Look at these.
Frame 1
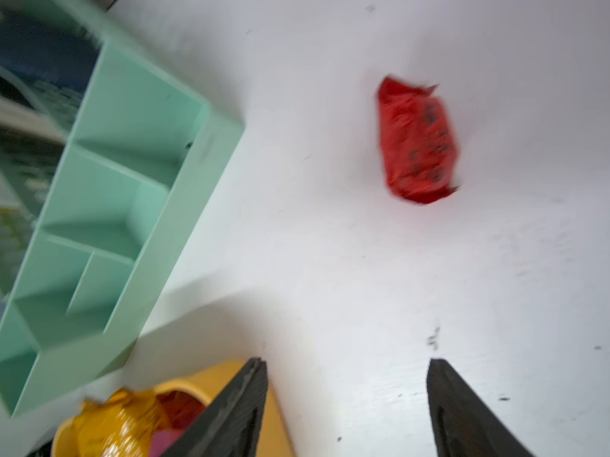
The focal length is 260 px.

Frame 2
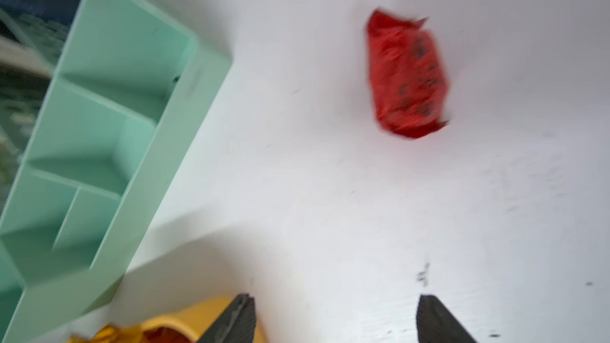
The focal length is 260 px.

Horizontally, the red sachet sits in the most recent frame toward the right.
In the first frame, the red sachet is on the right.
